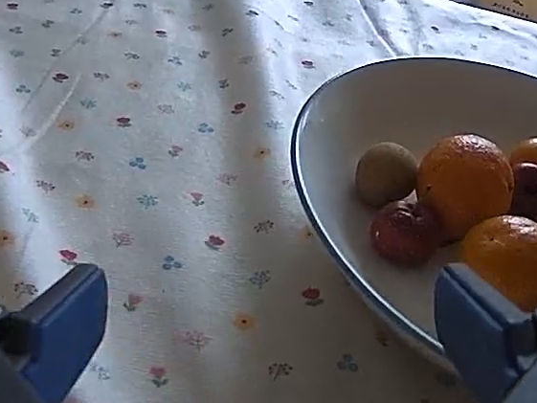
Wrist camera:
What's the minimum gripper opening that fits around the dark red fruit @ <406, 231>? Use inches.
about 1.1 in
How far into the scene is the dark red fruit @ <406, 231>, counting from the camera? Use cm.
about 25.9 cm
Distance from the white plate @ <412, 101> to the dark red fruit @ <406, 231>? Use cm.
about 8.6 cm
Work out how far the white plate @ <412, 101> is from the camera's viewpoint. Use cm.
about 32.8 cm
